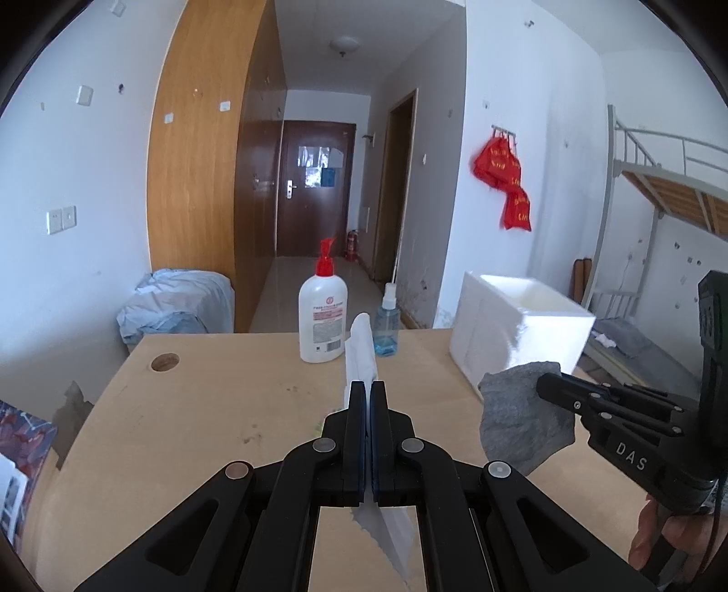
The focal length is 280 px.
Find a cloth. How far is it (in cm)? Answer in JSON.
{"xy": [519, 419], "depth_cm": 16.7}
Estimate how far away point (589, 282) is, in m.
1.200
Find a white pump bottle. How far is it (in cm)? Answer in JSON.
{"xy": [321, 319], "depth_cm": 42.2}
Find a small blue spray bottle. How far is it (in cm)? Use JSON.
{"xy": [387, 326], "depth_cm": 47.8}
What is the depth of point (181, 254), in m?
1.380
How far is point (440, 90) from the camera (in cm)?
144.9
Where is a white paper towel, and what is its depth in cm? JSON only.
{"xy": [361, 351], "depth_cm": 14.2}
